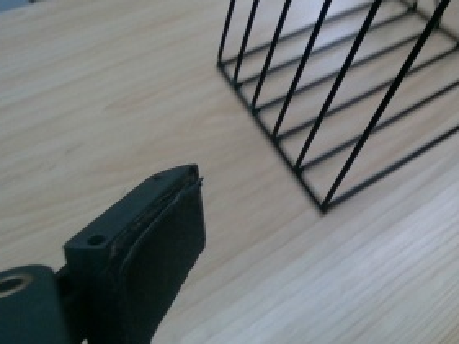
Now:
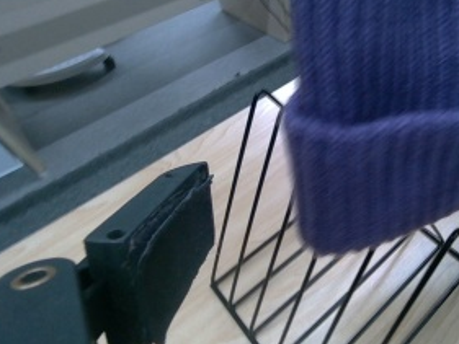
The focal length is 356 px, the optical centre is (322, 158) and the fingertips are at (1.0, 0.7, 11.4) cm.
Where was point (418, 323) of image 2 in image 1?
[452, 128]
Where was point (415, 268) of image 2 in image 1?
[457, 78]
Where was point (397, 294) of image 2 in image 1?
[430, 99]
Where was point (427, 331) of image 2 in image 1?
out of view
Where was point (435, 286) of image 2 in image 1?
out of view
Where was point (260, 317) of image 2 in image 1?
[261, 99]
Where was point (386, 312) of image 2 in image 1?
[410, 114]
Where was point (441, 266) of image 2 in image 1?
out of view
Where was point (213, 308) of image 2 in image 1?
[215, 86]
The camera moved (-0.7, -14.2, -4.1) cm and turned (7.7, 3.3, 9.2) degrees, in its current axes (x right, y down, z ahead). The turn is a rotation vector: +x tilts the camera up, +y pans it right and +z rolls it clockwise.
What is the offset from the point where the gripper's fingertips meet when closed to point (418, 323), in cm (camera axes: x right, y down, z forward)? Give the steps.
Match in image 1: (452, 128)
Lens distortion: small
With the camera's turn undone = (452, 128) rotated by (-7.7, -3.3, -9.2) degrees = (426, 158)
Disparity in y = 158 - 323 = -165 px
Pixels from centre = 158 - 158 = 0 px
Depth = (focal length * move down - pixels from centre * move ahead) / disparity = (356 * (-14.2) - 0 * (-4.1)) / (-165) = (-5055.2 - 0) / (-165) = -5055.2 / (-165) = 30.6 cm
Right of the camera ~ 8.4 cm
Down from the camera ~ 14.4 cm
Offset = (right, down, depth) - fingertips = (8.4, 14.4, 30.6) - (1.0, 0.7, 11.4) = (7.4, 13.7, 19.2) cm
Between the fingers? no
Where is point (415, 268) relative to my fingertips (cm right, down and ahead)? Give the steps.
Match in image 1: (457, 78)
Lens distortion: small
With the camera's turn undone = (457, 78) rotated by (-7.7, -3.3, -9.2) degrees = (421, 110)
Disparity in y = 110 - 268 = -158 px
Pixels from centre = 110 - 158 = -48 px
Depth = (focal length * move down - pixels from centre * move ahead) / disparity = (356 * (-14.2) - (-48) * (-4.1)) / (-158) = (-5055.2 - 196.8) / (-158) = -5252 / (-158) = 33.2 cm
Right of the camera = (x - centre x) * depth / focal length = (415 - 322) * 33.2 / 356 = 8.7 cm
Down from the camera = (y - centre y) * depth / focal length = (268 - 158) * 33.2 / 356 = 10.3 cm
Offset = (right, down, depth) - fingertips = (8.7, 10.3, 33.2) - (1.0, 0.7, 11.4) = (7.7, 9.6, 21.8) cm
Between the fingers? no
